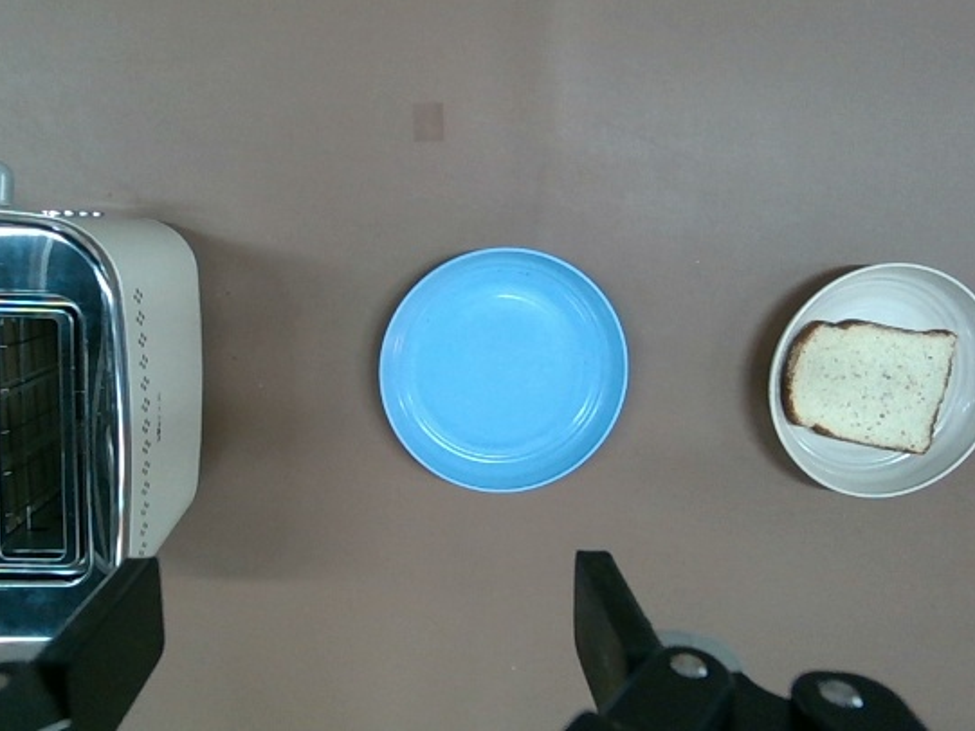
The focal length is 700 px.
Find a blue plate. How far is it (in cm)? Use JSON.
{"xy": [501, 368], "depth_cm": 56.8}
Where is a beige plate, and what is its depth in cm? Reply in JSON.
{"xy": [876, 470], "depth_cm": 58.7}
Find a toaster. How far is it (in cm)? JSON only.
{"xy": [13, 416], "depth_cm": 39.3}
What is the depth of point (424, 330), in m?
0.56
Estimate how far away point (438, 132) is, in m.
0.55
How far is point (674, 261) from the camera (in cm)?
57.2
